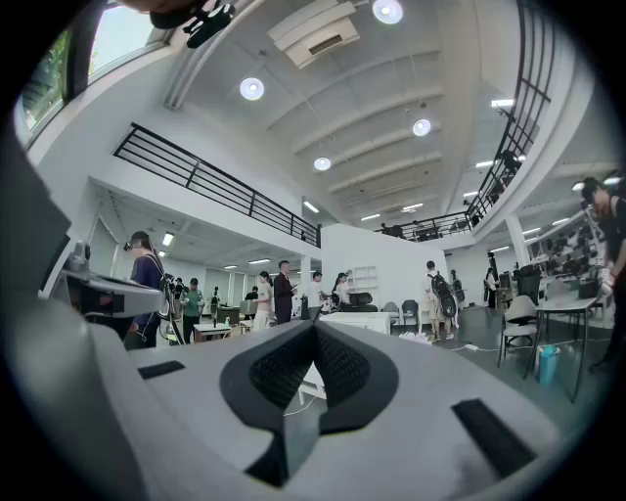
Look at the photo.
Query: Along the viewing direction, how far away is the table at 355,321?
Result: Roughly 0.83 m.
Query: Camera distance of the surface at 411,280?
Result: Roughly 3.79 m.
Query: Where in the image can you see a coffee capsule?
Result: Not found.
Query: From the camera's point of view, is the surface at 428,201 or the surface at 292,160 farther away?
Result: The surface at 428,201.
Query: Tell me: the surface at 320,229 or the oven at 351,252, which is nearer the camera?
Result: No oven in this image.
